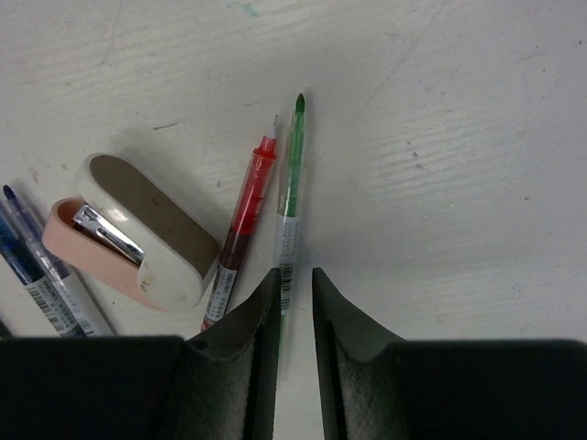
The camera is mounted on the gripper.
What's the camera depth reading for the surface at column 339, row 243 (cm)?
It's 15.4 centimetres away.
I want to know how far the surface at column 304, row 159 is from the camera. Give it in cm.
The depth is 13.9 centimetres.
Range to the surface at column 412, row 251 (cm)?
Around 15.4 centimetres.
